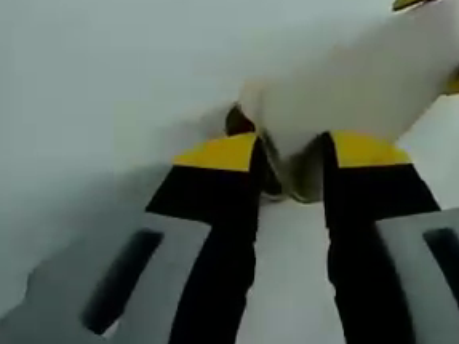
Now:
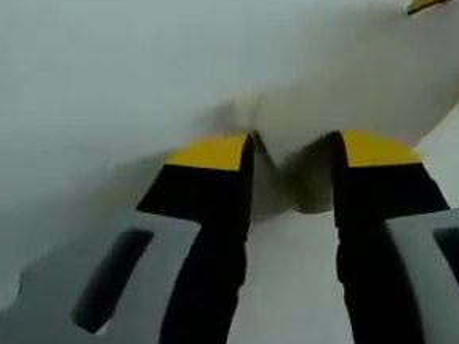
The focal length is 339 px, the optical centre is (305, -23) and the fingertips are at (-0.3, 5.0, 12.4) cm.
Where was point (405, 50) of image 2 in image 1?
[386, 49]
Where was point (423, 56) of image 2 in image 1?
[403, 55]
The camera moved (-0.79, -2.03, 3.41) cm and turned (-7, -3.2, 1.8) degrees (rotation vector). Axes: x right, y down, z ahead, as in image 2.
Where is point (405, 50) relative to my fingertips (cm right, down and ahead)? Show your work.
In image 1: (386, 49)
Lens distortion: small
Corrected for the turn = (386, 49) rotated by (7, 3.2, -1.8) degrees = (406, 5)
Disparity in y = 5 − 50 = -45 px
Pixels from centre = 5 − (-23) = 28 px
Depth = (focal length × move down − pixels from centre × move ahead) / disparity = (339 × (-2.03) − 28 × 3.41) / (-45) = (-688.17 − 95.48) / (-45) = -783.65 / (-45) = 17.4 cm
Right of the camera ≈ 5.4 cm
Down from the camera ≈ 3.9 cm
Offset = (right, down, depth) − fingertips = (5.4, 3.9, 17.4) − (-0.3, 5.0, 12.4) = (5.7, -1.1, 5.0) cm
Would the fingertips close on that exact spot? no
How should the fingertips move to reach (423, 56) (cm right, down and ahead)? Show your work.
In image 1: (403, 55)
Lens distortion: small
Corrected for the turn = (403, 55) rotated by (7, 3.2, -1.8) degrees = (423, 10)
Disparity in y = 10 − 56 = -46 px
Pixels from centre = 10 − (-23) = 33 px
Depth = (focal length × move down − pixels from centre × move ahead) / disparity = (339 × (-2.03) − 33 × 3.41) / (-46) = (-688.17 − 112.53) / (-46) = -800.7 / (-46) = 17.4 cm
Right of the camera ≈ 6.5 cm
Down from the camera ≈ 4.3 cm
Offset = (right, down, depth) − fingertips = (6.5, 4.3, 17.4) − (-0.3, 5.0, 12.4) = (6.8, -0.7, 5.0) cm
Would the fingertips close on that exact spot? no
